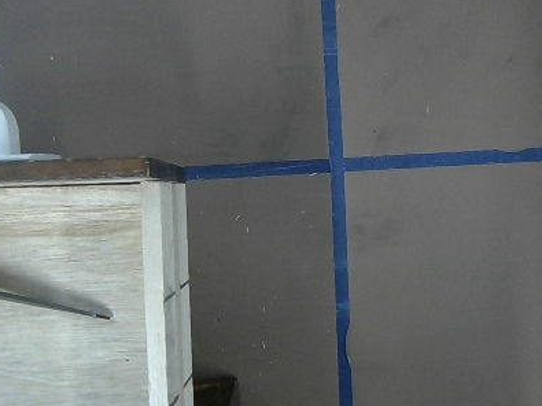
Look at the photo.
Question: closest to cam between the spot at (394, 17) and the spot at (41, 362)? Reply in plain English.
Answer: Looks like the spot at (41, 362).

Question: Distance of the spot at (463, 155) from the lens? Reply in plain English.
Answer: Roughly 44.4cm.

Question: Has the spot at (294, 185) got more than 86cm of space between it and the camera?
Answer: nope

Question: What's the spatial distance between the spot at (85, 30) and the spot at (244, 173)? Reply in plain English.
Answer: Roughly 14.5cm in a straight line.

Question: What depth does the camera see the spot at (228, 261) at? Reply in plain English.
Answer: Somewhere near 46.2cm.

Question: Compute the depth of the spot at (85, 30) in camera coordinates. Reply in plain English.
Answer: I'd say 44.9cm.

